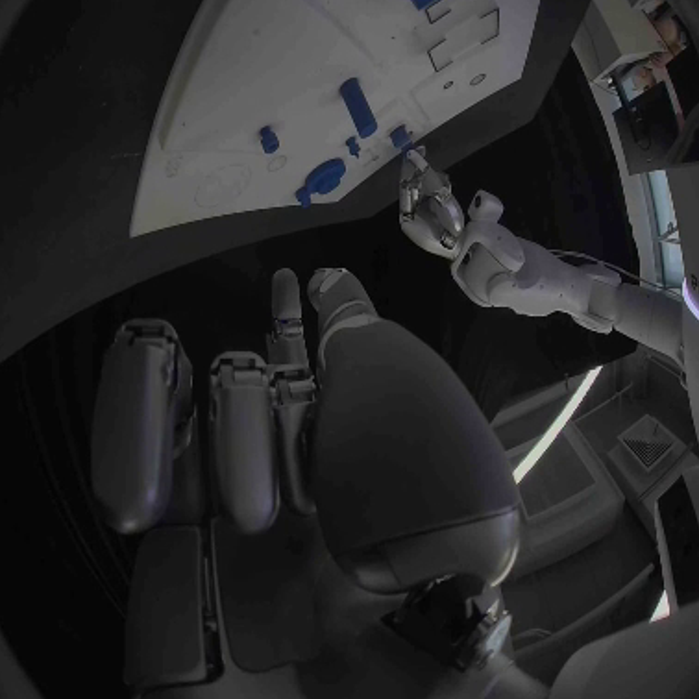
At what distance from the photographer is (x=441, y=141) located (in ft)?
1.350

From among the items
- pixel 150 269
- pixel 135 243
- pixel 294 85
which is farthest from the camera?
pixel 150 269

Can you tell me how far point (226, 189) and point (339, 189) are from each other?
24.7cm

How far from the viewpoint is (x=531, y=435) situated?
7.090ft

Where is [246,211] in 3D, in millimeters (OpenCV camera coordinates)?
(-141, -152, 303)

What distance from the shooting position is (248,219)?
13.02 inches

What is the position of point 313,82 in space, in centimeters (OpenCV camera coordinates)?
(-2.4, -15.0, 13.3)

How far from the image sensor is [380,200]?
2.188 feet

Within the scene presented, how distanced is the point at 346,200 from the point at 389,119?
283 millimetres

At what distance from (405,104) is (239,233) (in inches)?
11.46

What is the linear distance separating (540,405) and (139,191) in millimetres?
3289

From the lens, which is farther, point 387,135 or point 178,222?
point 387,135

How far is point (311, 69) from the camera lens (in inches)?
4.77

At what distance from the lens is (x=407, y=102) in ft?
0.745

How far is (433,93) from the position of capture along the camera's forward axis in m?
0.218

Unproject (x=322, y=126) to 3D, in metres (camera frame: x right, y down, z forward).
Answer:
(-0.023, -0.164, 0.191)

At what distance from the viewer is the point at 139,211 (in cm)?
15.5

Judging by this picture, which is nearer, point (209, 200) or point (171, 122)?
point (171, 122)

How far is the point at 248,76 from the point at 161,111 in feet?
0.192

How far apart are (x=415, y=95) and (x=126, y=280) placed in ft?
1.308

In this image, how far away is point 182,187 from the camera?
0.559 ft

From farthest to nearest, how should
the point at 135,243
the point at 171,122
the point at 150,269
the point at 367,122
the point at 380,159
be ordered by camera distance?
the point at 380,159, the point at 150,269, the point at 135,243, the point at 367,122, the point at 171,122

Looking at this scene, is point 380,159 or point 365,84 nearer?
point 365,84
